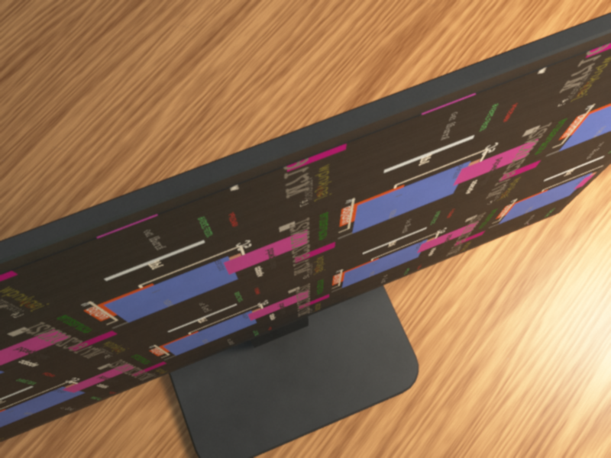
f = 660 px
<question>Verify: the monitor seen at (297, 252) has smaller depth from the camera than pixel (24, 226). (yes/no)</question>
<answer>Yes</answer>
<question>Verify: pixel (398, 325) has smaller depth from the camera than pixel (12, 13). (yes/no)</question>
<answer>Yes</answer>
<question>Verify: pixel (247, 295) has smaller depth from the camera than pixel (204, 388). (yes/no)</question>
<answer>Yes</answer>
